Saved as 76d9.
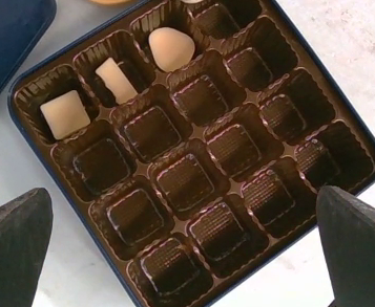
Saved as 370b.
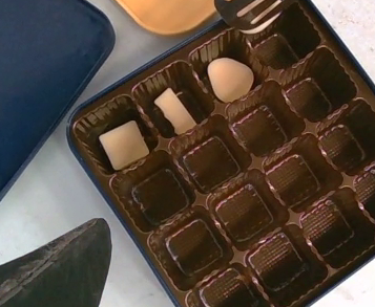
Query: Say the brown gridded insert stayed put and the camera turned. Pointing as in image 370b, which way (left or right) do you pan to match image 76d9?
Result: right
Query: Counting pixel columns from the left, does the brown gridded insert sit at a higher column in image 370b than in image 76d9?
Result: yes
